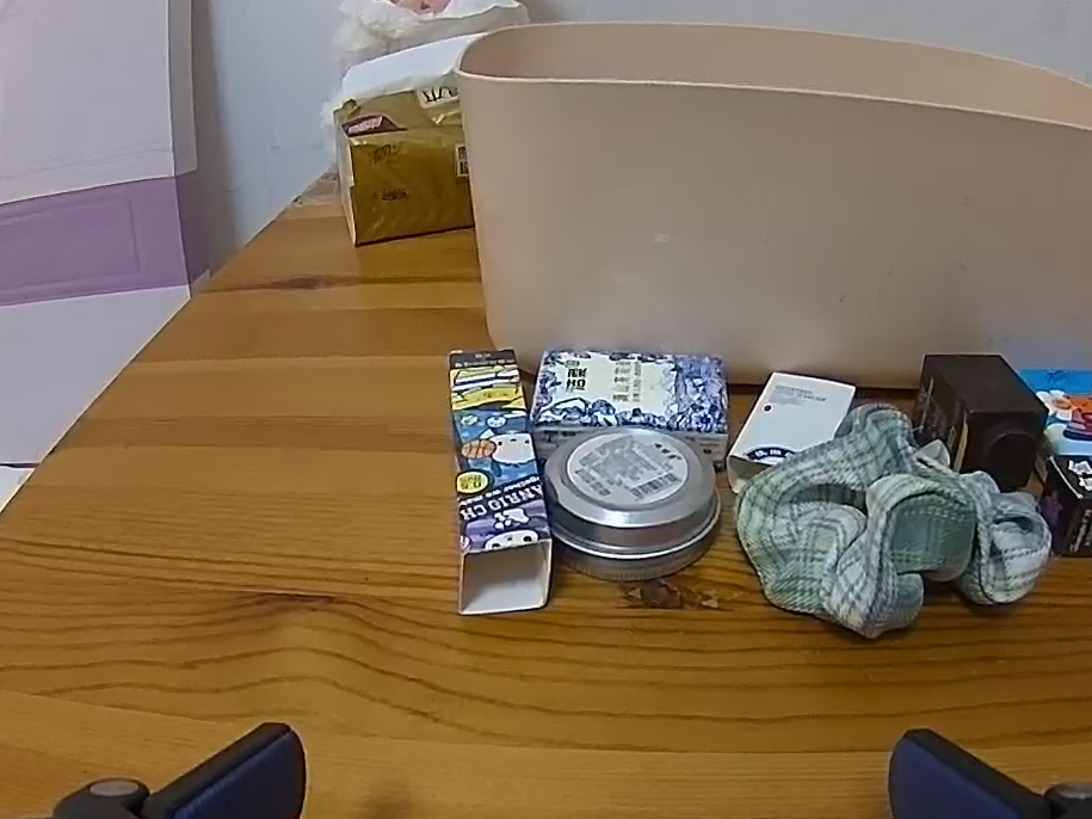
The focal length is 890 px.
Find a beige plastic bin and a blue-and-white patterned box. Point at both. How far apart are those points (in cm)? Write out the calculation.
Beige plastic bin: pixel (754, 197), depth ≈ 27.5 cm
Blue-and-white patterned box: pixel (582, 390), depth ≈ 28.8 cm
Offset across the image ≈ 8.4 cm
Depth offset = 28.8 - 27.5 = 1.3 cm
Distance = √(offset across the image² + depth offset²) = √(8.4² + 1.3²) = 8.5 cm
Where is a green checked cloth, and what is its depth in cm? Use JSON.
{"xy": [847, 525], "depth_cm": 22.6}
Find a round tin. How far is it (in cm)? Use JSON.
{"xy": [629, 493], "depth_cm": 24.8}
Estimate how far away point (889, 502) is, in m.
0.210
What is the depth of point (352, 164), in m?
0.435
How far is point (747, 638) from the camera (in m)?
0.231
